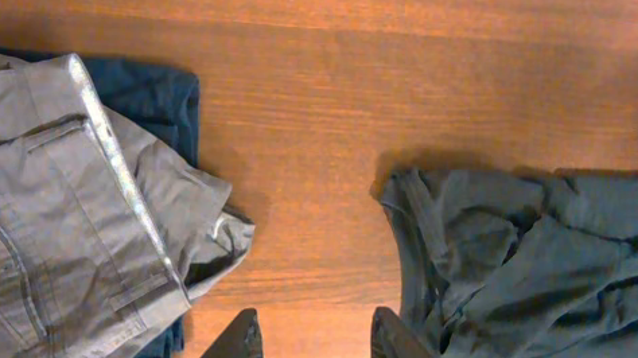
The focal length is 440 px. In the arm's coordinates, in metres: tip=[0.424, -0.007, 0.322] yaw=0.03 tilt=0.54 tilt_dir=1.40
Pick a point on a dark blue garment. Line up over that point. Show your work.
Dark blue garment: pixel (150, 92)
Going straight down, the gripper lands at: (277, 234)
Gap right in the picture ≈ -0.120 m
Gap up in the picture ≈ 0.131 m
Picture right, in the arm's axes = (cos(yaw), sin(yaw)) = (cos(0.03), sin(0.03)) = (1.000, 0.030)
Picture up, in the arm's axes = (-sin(yaw), cos(yaw)) = (-0.030, 1.000)
Move = gap right × picture right + gap up × picture up = -0.120 × (1.000, 0.030) + 0.131 × (-0.030, 1.000) = (-0.124, 0.127) m
Target = tip + move = (0.424, -0.007) + (-0.124, 0.127) = (0.300, 0.120) m
Length of the move = √((-0.124)² + 0.127²) = 0.177 m
Lined up already (within 0.02 m)? 0.177 ≥ 0.02, so no
